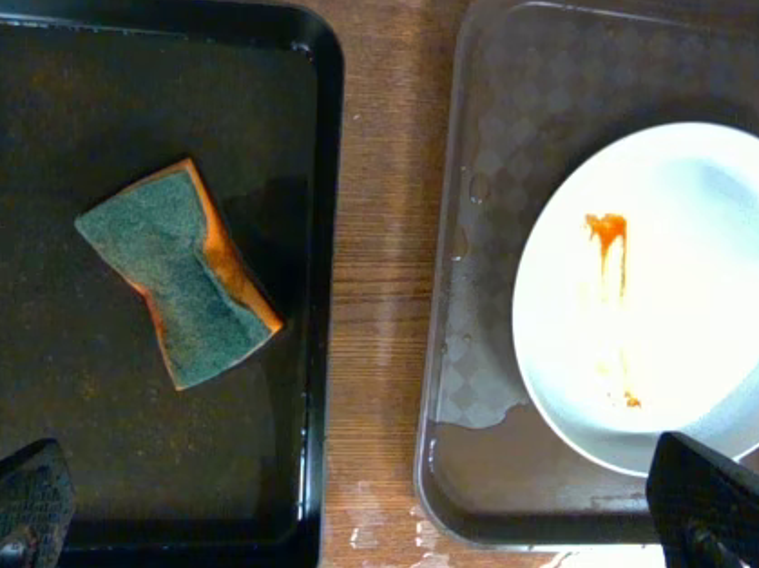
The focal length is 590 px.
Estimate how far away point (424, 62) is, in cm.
29.9
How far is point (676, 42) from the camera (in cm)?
31.4
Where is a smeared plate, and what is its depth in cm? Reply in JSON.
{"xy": [674, 330], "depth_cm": 32.9}
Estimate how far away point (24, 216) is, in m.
0.278
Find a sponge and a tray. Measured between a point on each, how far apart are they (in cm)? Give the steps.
Sponge: at (154, 230), depth ≈ 25.9 cm
Tray: at (49, 89), depth ≈ 27.4 cm
Difference in the image plane ≈ 8.7 cm
Depth difference = 27.4 - 25.9 = 1.5 cm
Straight-line distance = √(difference in the image plane² + depth difference²) = √(8.7² + 1.5²) = 8.8 cm
